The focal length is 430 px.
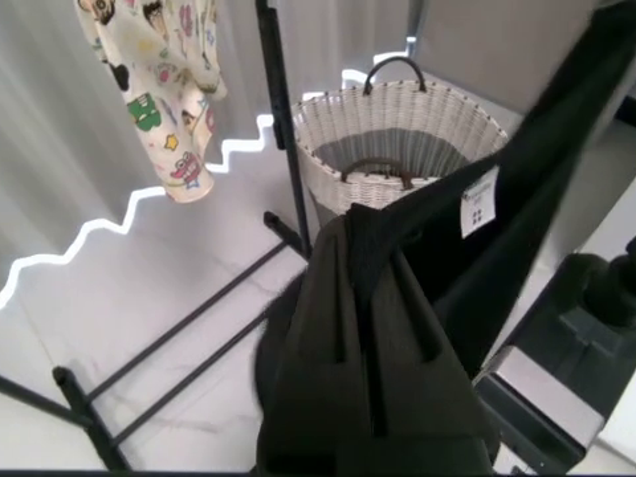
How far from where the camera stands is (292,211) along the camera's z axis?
55.49 inches

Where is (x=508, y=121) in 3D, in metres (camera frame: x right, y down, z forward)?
(0.720, -0.445, 1.646)

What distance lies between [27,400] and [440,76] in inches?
70.81

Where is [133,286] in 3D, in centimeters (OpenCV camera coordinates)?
(-54.5, 14.3, 127.1)

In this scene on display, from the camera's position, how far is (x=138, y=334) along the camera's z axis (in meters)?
1.178

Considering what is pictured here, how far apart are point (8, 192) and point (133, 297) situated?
43.5cm

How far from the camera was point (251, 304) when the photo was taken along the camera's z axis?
1.219m

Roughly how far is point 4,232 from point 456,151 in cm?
127.5

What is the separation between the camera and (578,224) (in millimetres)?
1333

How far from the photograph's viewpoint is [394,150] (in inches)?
47.27

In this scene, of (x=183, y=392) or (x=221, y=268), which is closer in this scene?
(x=183, y=392)

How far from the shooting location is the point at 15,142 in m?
1.107

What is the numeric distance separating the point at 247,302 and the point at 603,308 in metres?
0.869

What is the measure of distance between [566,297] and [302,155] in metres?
0.570

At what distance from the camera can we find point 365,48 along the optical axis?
5.852ft

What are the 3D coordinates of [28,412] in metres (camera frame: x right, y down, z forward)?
(-0.722, 0.435, 1.062)

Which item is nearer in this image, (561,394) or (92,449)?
(561,394)

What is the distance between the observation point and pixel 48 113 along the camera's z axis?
3.659 feet

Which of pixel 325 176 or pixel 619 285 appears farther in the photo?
pixel 325 176

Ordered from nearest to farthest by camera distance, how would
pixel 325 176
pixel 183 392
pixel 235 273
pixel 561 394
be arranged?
1. pixel 561 394
2. pixel 325 176
3. pixel 183 392
4. pixel 235 273

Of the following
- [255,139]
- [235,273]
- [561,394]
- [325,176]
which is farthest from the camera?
[255,139]

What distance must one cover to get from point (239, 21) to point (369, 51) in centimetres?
67.8

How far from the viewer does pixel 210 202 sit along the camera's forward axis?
4.773ft
